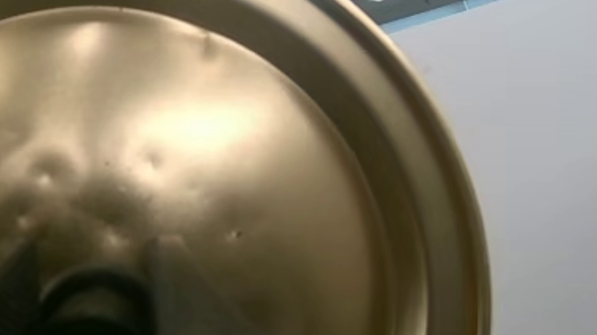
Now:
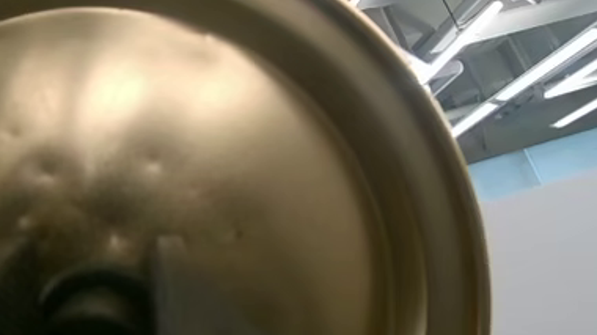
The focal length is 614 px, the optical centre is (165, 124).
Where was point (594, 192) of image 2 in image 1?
[540, 12]
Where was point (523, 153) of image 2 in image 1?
[463, 5]
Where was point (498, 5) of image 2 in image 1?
out of view
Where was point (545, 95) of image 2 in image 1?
out of view
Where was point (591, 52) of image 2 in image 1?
out of view
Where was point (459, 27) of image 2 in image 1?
out of view
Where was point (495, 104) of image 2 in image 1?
out of view
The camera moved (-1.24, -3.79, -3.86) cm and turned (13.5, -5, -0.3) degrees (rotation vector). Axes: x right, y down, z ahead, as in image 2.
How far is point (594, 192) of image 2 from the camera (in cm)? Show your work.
In image 1: (540, 12)
Lens distortion: too large to triangulate
Depth ≈ 60.5 cm
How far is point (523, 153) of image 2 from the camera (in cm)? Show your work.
In image 1: (463, 5)
Lens distortion: small
With the camera's turn undone = (463, 5) rotated by (-13.5, 5, 0.3) degrees = (527, 151)
Shift in x = 527 - 523 = 4 px, too small to triangulate
Depth ≈ 534.3 cm
